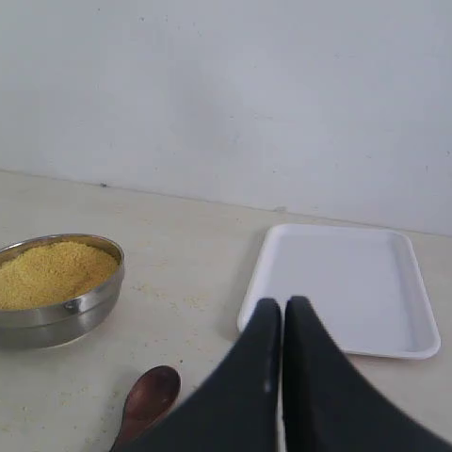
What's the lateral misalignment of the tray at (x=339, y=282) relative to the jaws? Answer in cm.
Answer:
Right: 6.8 cm
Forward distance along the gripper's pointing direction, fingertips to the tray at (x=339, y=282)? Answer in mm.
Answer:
About 382 mm
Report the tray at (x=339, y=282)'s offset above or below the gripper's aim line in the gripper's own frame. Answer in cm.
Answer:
Down: 20.5 cm
